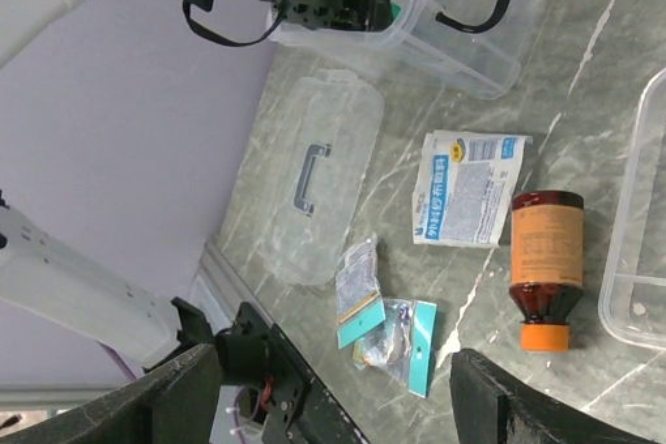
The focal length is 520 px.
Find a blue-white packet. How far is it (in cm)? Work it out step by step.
Pixel: (398, 348)
Opposite edges: (390, 376), (398, 300)
Apparent size = √((398 − 390)² + (376 − 300)²) = 76 px
Real size ≈ 6.8 cm
Distance from the camera = focal length × real size / apparent size = 520 × 6.8 / 76 = 46.5 cm
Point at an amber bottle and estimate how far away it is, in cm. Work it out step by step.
Pixel: (546, 256)
Opposite edges: (546, 191), (546, 350)
Apparent size = 350 − 191 = 159 px
Real size ≈ 9.7 cm
Distance from the camera = focal length × real size / apparent size = 520 × 9.7 / 159 = 31.7 cm
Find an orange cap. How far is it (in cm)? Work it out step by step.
Pixel: (549, 338)
Opposite edges: (521, 338), (568, 338)
Apparent size = 568 − 521 = 47 px
Real size ≈ 2.8 cm
Distance from the camera = focal length × real size / apparent size = 520 × 2.8 / 47 = 31.0 cm
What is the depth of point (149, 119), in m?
0.709
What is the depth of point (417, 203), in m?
0.441
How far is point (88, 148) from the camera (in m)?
0.687
